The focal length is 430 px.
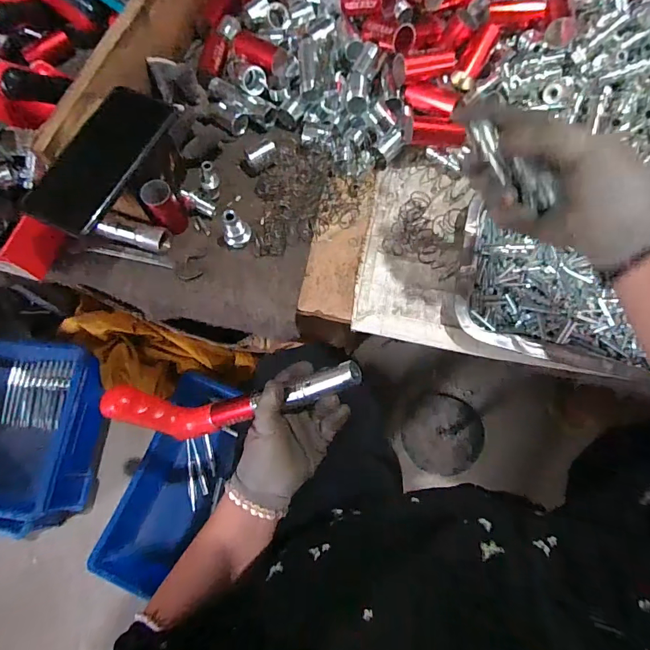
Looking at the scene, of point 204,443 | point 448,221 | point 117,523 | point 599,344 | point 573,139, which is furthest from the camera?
point 204,443

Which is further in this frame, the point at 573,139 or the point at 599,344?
the point at 599,344

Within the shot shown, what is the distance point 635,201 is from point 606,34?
0.276m

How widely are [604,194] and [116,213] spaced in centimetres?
45.1

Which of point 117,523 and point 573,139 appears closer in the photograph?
point 573,139

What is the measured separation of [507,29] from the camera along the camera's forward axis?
20.04 inches

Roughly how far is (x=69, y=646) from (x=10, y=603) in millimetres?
168

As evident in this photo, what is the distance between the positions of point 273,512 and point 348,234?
0.312m

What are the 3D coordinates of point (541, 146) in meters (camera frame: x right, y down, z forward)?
(0.150, -0.124, 0.294)

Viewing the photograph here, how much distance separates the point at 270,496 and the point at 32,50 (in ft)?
2.121

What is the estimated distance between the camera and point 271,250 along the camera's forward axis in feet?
1.546

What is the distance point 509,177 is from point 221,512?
16.09 inches

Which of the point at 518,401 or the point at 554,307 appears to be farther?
the point at 518,401

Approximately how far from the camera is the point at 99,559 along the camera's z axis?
772mm

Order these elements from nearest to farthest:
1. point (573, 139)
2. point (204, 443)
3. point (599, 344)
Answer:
point (573, 139), point (599, 344), point (204, 443)

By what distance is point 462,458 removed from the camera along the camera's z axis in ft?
3.063

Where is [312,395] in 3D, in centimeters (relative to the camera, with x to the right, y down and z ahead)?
(-1.3, 7.0, 42.6)

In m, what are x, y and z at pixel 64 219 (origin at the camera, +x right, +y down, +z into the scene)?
(-0.265, -0.107, 0.431)

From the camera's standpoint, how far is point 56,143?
41.4 cm

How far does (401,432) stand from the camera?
97.3 centimetres

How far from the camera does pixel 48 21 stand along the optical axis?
0.568 metres

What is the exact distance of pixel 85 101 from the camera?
0.435m

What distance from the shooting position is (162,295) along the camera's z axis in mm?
483
